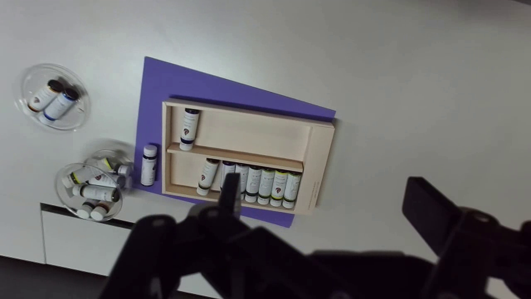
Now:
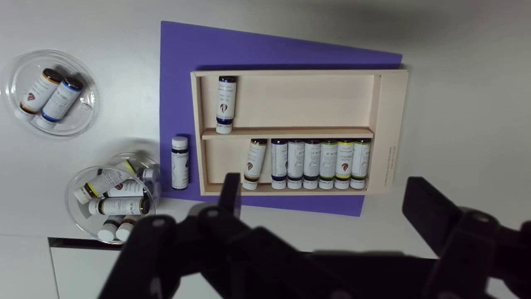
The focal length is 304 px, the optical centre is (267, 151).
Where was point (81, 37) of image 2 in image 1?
[80, 58]
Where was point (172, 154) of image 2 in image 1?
[143, 159]
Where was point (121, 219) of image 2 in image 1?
[96, 202]
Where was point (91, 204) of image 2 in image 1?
[74, 188]
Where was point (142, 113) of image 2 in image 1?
[123, 123]
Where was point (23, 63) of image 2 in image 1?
[33, 71]
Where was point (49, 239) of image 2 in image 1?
[41, 204]
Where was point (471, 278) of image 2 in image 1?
on the gripper
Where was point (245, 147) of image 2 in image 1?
[201, 162]
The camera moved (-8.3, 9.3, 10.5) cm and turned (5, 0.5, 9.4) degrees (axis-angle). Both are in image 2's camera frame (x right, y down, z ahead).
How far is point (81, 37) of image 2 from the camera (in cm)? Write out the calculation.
In image 1: (80, 58)
Lens distortion: small
With the camera's turn undone = (80, 58) rotated by (-5, -0.5, -9.4) degrees = (69, 117)
Shift in y = 117 - 37 = 80 px
Pixels from centre = 117 - 151 = -34 px
Depth = (focal length * move down - pixels from centre * move ahead) / shift = (304 * 9.3 - (-34) * 10.5) / 80 = (2827.2 - (-357)) / 80 = 3184.2 / 80 = 39.8 cm
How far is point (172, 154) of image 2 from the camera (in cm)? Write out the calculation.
In image 1: (143, 159)
Lens distortion: small
With the camera's turn undone = (143, 159) rotated by (-5, -0.5, -9.4) degrees = (144, 206)
Shift in y = 206 - 154 = 52 px
Pixels from centre = 206 - 151 = 55 px
Depth = (focal length * move down - pixels from centre * move ahead) / shift = (304 * 9.3 - 55 * 10.5) / 52 = (2827.2 - 577.5) / 52 = 2249.7 / 52 = 43.3 cm
